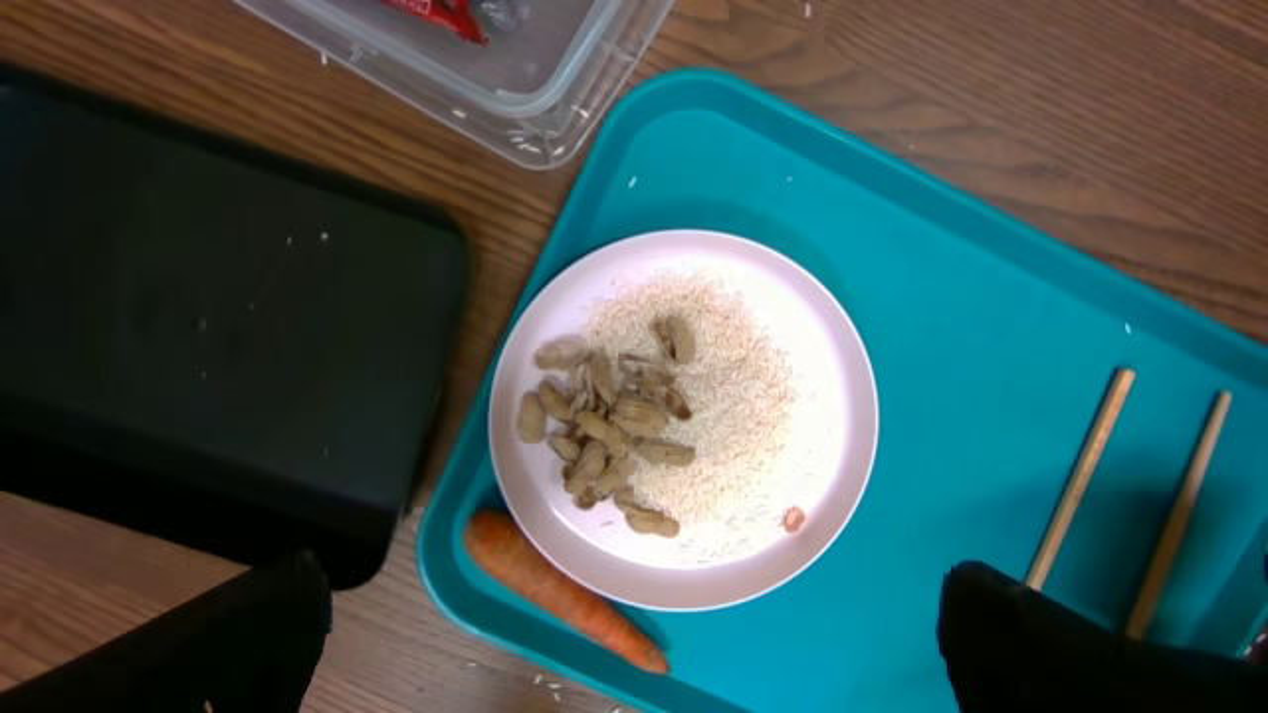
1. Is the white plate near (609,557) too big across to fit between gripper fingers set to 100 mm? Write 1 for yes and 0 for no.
1
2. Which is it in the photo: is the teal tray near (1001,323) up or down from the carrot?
up
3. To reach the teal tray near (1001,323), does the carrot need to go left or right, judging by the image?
right
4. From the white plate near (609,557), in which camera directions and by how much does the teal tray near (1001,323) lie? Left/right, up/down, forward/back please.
right 197 mm, up 120 mm, back 9 mm
